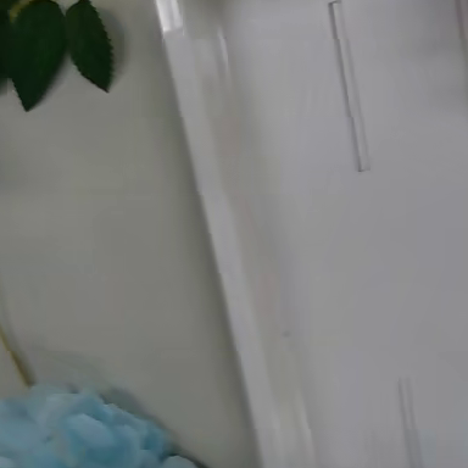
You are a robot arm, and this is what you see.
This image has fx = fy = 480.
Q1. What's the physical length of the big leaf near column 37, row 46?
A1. 5.9 cm.

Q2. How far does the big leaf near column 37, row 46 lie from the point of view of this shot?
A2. 26.5 cm.

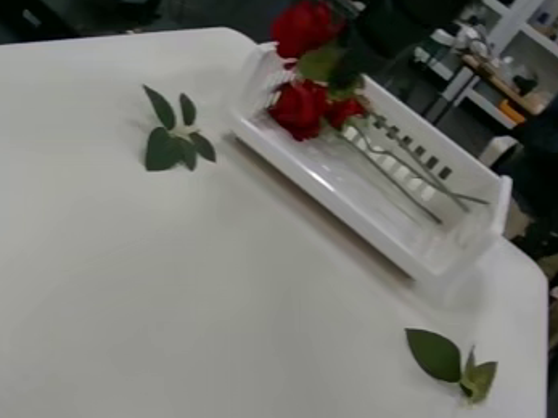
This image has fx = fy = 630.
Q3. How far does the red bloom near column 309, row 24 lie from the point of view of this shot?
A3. 67.7 cm.

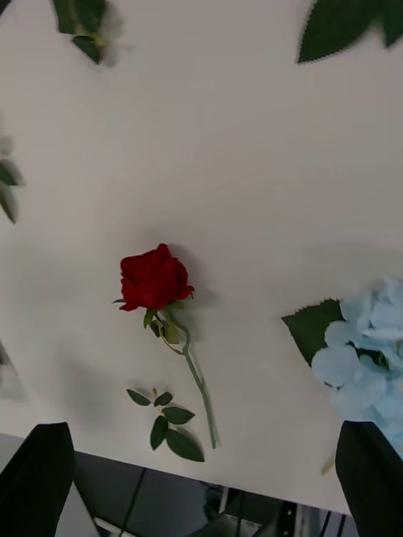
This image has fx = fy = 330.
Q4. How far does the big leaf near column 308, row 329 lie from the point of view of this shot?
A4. 29.5 cm.

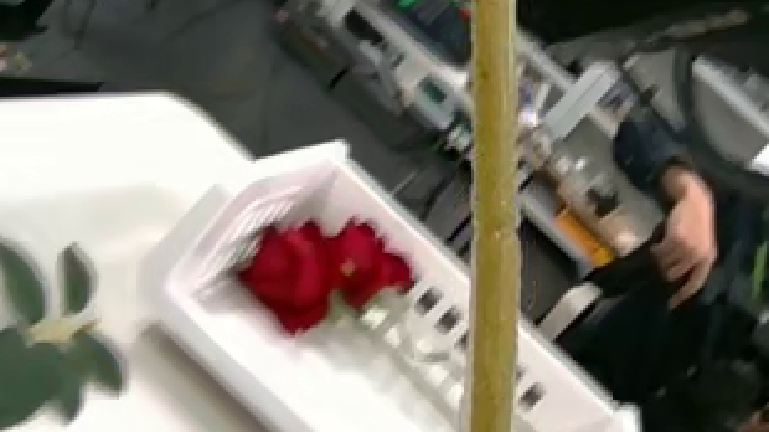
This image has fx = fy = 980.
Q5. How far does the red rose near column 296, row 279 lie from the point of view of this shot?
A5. 75.5 cm.

